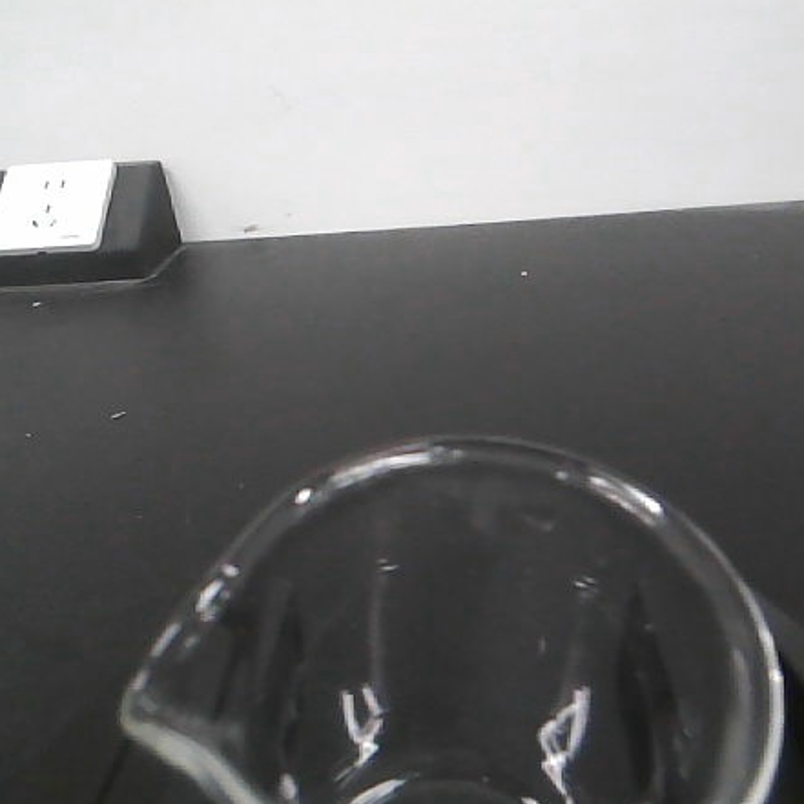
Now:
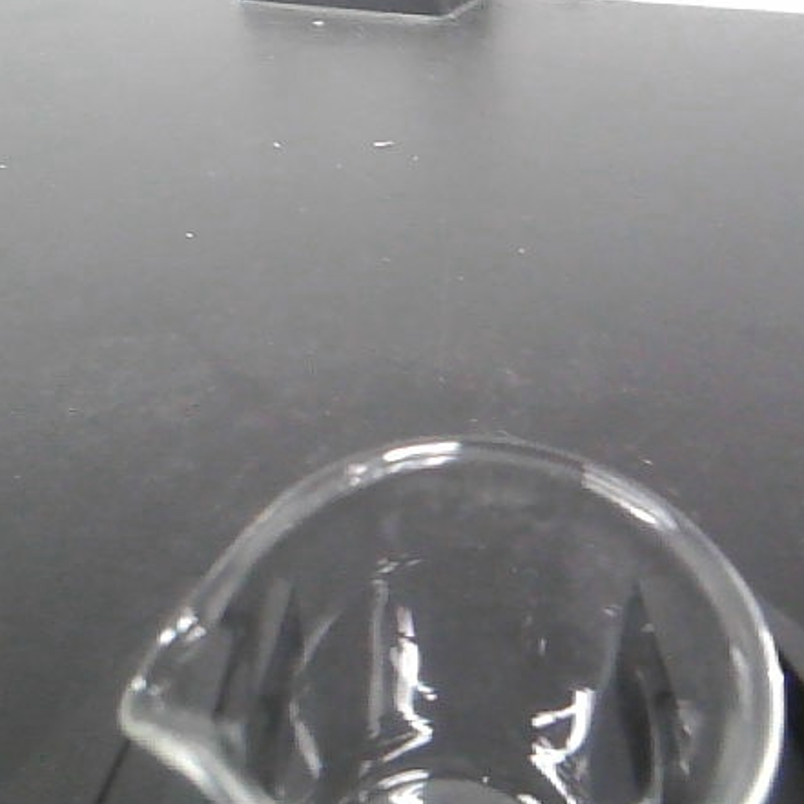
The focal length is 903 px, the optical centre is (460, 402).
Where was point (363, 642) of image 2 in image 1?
moved
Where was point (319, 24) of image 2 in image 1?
[38, 305]
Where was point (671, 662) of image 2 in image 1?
on the gripper
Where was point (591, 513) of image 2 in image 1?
moved
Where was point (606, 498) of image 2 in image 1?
moved
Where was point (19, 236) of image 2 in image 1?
out of view
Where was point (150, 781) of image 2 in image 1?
on the gripper
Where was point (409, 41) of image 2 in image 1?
[122, 307]
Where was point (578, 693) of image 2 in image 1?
moved
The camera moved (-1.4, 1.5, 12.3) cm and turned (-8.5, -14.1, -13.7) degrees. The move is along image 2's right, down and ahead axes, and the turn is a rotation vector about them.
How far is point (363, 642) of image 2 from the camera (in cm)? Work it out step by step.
Match in image 1: it moved, so can't triangulate
Depth ≈ 12.1 cm
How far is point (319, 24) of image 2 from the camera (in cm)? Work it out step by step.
Match in image 1: (38, 305)
Lens distortion: small
Without the rotation = (38, 305) rotated by (8.5, 14.1, 13.7) degrees = (323, 111)
Disparity in y = 111 − 24 = 87 px
Pixels from centre = 111 − 402 = -291 px
Depth = (focal length × move down − pixels from centre × move ahead) / disparity = (903 × 1.5 − (-291) × 12.3) / 87 = (1354.5 − (-3579.3)) / 87 = 4933.8 / 87 = 56.7 cm
